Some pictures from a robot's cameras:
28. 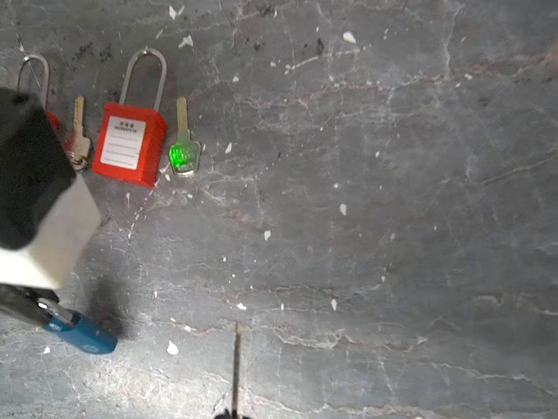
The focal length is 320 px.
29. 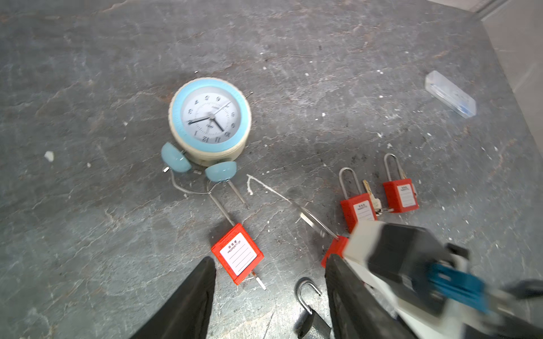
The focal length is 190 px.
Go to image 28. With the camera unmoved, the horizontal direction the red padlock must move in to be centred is right.
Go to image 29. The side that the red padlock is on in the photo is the right.
